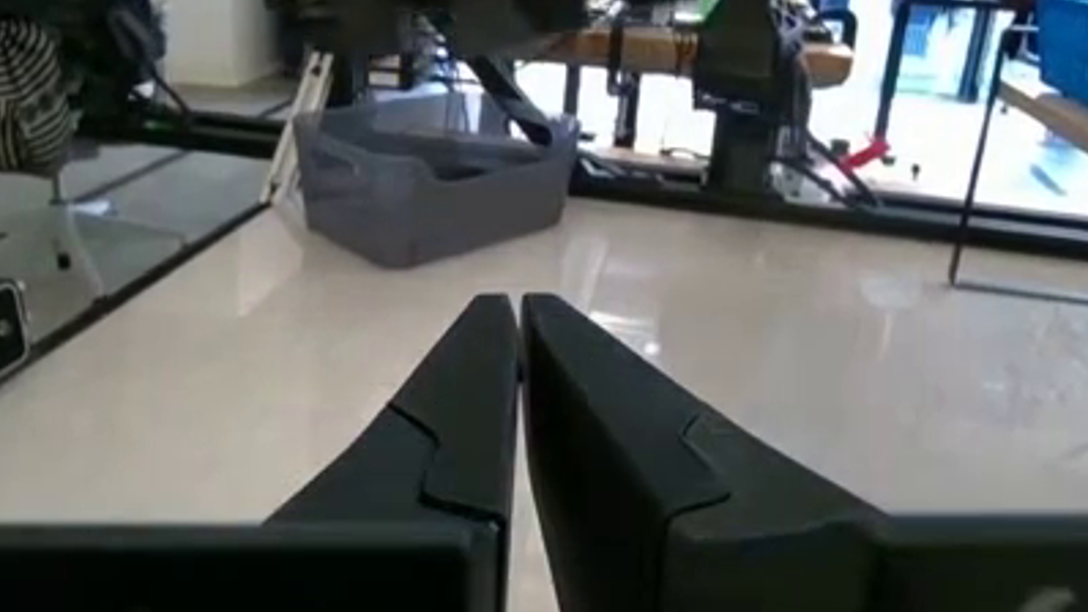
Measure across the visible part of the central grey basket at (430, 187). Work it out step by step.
True size ≈ 20.9 cm
Edge pixels: (303, 197), (574, 158)
Size in pixels = √((574 - 303)² + (197 - 158)²) = 274 px
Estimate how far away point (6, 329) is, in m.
0.455
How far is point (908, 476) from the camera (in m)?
0.407
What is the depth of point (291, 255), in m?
0.636
